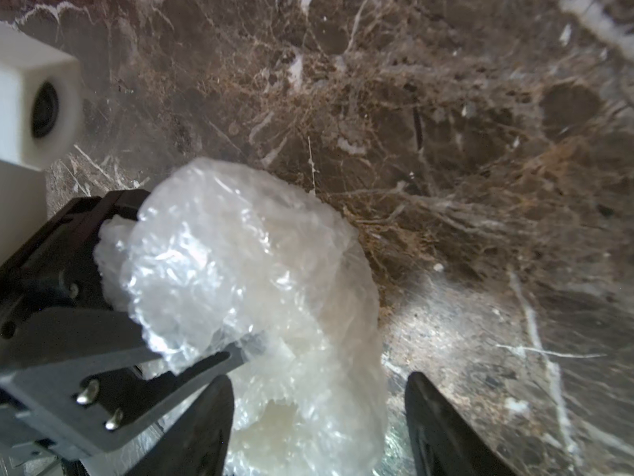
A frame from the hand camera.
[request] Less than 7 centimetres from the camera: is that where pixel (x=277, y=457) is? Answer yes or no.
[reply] No
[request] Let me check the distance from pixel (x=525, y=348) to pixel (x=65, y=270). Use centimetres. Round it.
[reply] roughly 19 centimetres
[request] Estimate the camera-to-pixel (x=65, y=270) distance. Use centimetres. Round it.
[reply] Maybe 11 centimetres.
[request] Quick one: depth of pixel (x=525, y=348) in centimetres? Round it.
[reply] 11 centimetres or so.
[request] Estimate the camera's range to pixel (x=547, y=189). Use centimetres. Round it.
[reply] It's 10 centimetres away.
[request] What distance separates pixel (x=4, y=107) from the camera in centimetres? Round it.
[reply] 8 centimetres, roughly.
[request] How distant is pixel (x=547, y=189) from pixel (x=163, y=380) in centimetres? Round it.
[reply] Looks like 18 centimetres.
